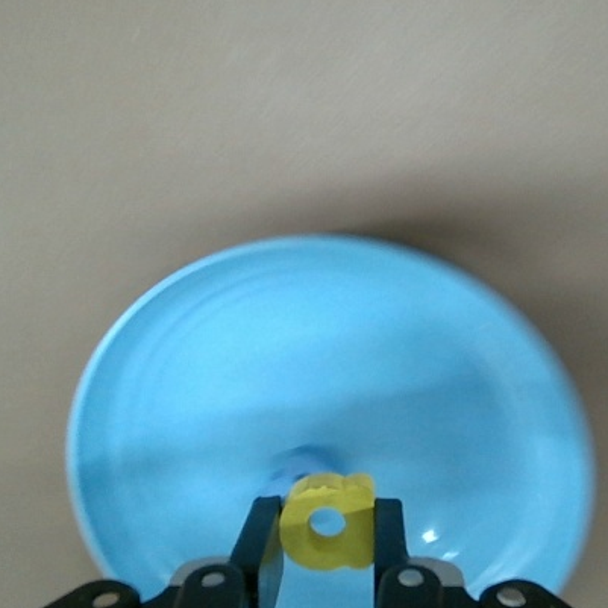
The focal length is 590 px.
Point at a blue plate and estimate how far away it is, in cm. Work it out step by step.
Position in the image: (285, 357)
Opposite edges: (71, 417), (580, 412)
Size in pixels = √((580 - 71)² + (417 - 412)²) = 509 px
Physical size ≈ 18.7 cm
Depth = focal length · physical size / size in pixels = 590 · 18.7 / 509 = 21.7 cm
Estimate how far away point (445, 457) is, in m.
0.23
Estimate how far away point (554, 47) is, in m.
0.20
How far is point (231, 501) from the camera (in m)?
0.24
